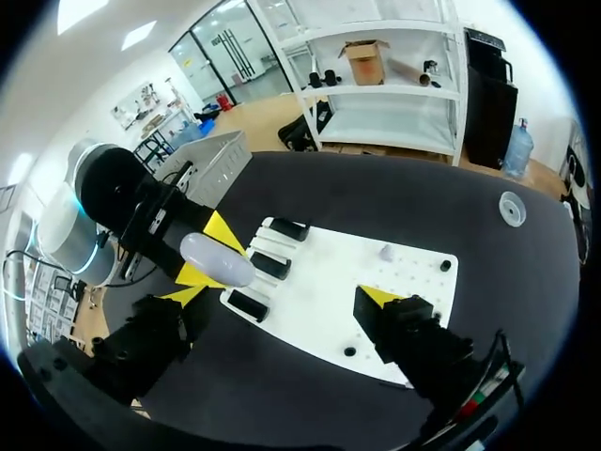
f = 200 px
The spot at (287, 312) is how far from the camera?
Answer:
226 mm or so.
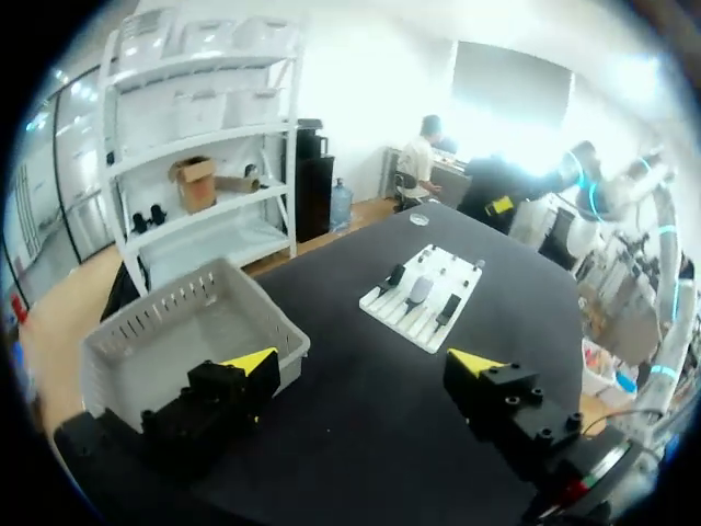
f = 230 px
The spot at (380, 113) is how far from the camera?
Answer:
2137 mm or so.
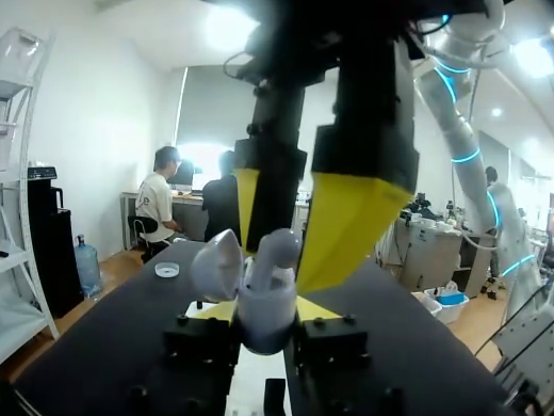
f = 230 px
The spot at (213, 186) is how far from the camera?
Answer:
1608 mm or so.
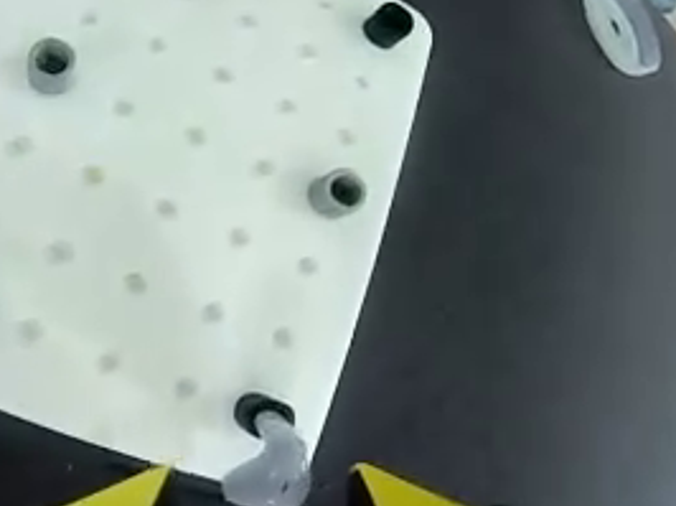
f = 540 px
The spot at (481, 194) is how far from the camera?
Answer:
187 mm or so.
